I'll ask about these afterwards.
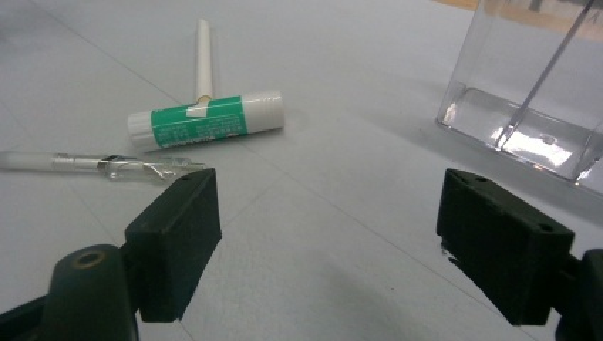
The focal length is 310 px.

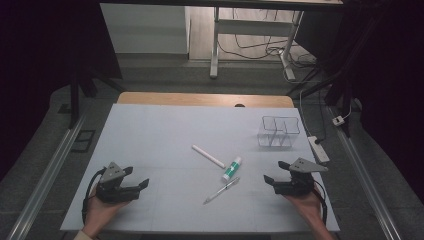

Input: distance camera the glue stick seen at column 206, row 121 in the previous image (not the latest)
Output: about 19.1 centimetres
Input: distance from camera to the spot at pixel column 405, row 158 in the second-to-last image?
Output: about 19.2 centimetres
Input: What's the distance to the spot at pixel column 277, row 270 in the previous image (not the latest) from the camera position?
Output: about 14.7 centimetres
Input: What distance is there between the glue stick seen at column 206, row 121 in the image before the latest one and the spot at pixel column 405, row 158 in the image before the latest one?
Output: about 12.5 centimetres
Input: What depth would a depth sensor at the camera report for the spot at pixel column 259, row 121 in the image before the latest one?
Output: about 19.7 centimetres
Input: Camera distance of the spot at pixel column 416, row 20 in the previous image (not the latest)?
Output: about 31.8 centimetres
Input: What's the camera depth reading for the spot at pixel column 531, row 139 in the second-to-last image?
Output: about 17.3 centimetres
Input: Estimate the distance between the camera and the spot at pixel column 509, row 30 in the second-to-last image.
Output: about 14.9 centimetres
